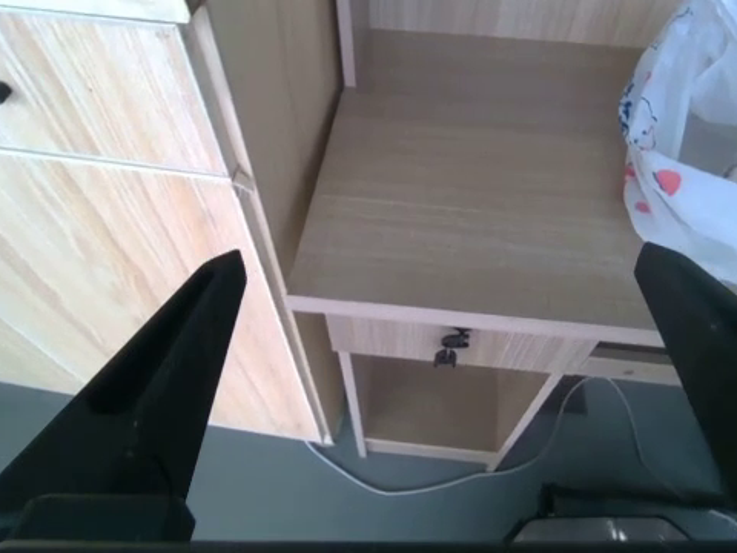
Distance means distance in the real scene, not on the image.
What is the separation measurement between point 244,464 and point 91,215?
0.74 metres

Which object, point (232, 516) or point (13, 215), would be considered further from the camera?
point (232, 516)

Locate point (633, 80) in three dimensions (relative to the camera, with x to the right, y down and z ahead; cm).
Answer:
(29.3, -21.6, 55.2)

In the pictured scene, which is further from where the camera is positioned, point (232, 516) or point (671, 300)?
point (232, 516)

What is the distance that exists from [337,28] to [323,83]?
0.07m

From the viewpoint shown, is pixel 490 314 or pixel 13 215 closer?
pixel 490 314

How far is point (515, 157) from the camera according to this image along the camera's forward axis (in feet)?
1.90

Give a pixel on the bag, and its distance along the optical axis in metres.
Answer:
[713, 200], 0.441 metres

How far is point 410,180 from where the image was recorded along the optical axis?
1.831 ft

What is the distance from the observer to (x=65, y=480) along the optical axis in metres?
0.07

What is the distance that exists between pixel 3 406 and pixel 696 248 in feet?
4.61

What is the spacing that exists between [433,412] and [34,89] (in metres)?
0.84

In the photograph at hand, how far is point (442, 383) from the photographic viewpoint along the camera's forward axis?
3.409ft

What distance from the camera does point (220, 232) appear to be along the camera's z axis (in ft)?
1.56

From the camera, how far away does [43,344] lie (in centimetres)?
83.6

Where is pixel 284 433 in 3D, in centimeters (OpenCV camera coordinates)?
(-16.4, 31.3, 101.3)

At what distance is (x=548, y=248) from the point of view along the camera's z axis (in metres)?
0.50

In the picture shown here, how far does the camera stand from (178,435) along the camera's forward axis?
0.10 meters
